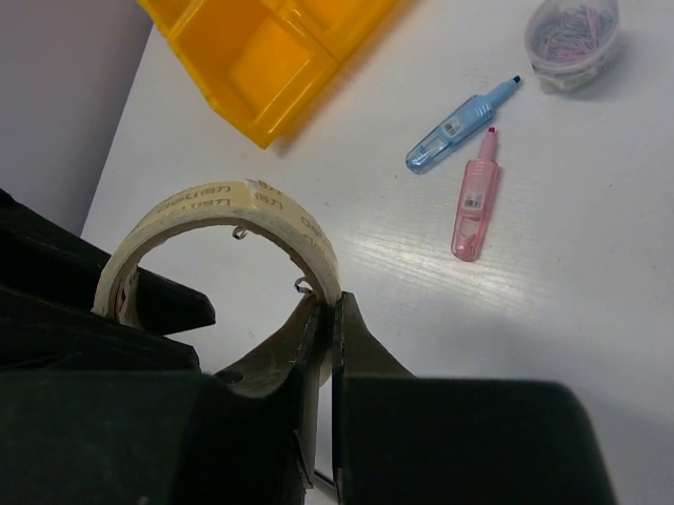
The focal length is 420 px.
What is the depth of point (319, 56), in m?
0.410
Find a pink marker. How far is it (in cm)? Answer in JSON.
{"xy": [476, 195], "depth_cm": 33.6}
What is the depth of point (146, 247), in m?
0.122
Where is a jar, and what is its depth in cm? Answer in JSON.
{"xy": [572, 38], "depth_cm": 29.4}
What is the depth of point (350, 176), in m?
0.416
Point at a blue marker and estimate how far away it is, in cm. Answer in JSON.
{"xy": [459, 121], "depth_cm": 35.5}
